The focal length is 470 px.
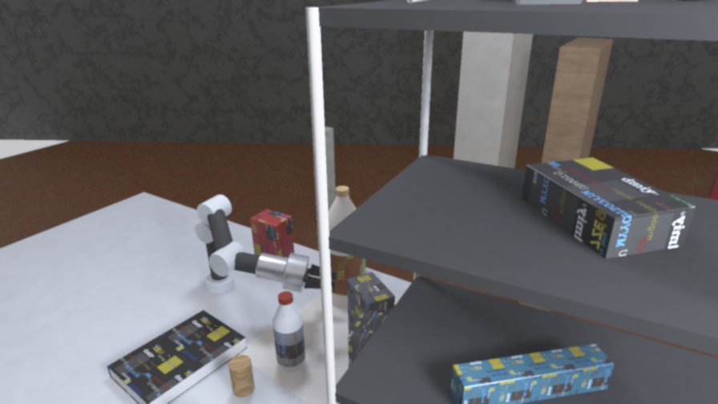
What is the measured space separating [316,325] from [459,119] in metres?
1.400

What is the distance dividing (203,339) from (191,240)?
0.540 m

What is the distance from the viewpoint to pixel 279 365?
3.290 feet

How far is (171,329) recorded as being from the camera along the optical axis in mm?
1080

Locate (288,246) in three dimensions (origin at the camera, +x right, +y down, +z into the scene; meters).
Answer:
(-0.196, 0.123, 1.306)

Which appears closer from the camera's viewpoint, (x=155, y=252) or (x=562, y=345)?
(x=562, y=345)

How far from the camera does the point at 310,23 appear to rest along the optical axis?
0.431 meters

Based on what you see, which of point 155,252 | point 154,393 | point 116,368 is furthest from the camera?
point 155,252

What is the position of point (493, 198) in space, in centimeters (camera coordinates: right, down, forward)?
(17.5, -0.5, 61.7)

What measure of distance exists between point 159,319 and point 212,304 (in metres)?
0.130

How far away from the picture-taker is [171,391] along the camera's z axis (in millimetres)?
930

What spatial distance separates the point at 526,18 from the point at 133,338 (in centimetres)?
109.0

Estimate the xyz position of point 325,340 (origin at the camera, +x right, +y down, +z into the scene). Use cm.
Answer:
(-4.1, 17.2, 58.8)

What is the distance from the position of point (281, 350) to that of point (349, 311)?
17.0 centimetres

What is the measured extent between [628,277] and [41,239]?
1.684 meters

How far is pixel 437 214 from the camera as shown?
1.891 ft

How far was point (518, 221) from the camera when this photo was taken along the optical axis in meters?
0.557

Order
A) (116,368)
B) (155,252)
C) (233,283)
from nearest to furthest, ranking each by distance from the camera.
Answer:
(116,368), (233,283), (155,252)

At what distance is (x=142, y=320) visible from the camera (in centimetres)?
116.1

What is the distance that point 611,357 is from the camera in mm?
681

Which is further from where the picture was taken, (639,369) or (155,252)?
(155,252)

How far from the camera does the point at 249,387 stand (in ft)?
3.082

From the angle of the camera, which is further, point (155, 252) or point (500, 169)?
point (155, 252)
